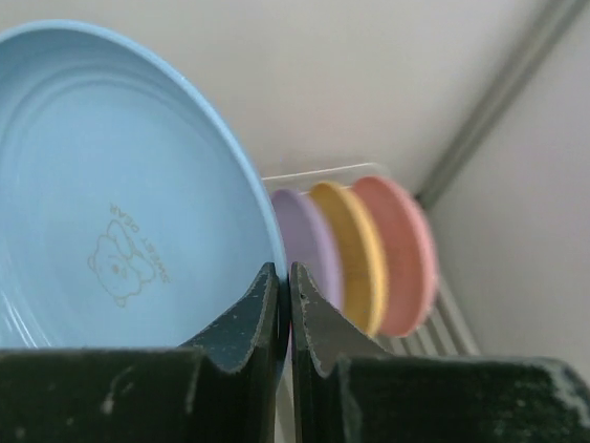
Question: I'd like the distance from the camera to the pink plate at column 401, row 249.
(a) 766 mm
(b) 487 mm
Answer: (b) 487 mm

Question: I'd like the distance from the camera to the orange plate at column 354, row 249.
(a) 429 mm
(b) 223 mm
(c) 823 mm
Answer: (a) 429 mm

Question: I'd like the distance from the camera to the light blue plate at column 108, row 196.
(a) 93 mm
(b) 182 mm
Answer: (b) 182 mm

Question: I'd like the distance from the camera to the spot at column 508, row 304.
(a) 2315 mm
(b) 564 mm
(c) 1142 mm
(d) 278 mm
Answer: (b) 564 mm

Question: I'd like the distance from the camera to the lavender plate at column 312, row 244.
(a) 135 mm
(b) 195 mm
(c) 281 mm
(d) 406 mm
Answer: (d) 406 mm

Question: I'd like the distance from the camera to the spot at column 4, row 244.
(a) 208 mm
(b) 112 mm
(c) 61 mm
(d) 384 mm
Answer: (a) 208 mm

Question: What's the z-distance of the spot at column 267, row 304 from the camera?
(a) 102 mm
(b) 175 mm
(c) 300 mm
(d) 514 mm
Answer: (a) 102 mm

